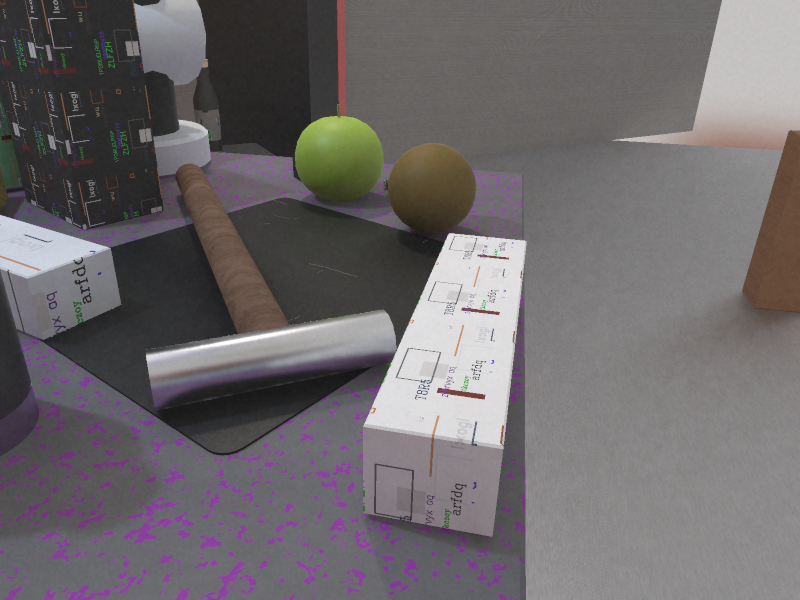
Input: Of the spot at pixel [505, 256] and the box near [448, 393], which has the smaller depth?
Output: the box near [448, 393]
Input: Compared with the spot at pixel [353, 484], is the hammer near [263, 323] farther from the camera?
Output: yes
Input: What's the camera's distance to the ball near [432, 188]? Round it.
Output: 17in
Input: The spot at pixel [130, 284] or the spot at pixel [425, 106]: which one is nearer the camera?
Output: the spot at pixel [130, 284]
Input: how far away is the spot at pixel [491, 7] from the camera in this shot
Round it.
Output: 147in
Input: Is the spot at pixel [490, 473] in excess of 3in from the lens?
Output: yes
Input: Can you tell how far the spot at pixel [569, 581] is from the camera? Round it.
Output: 45in
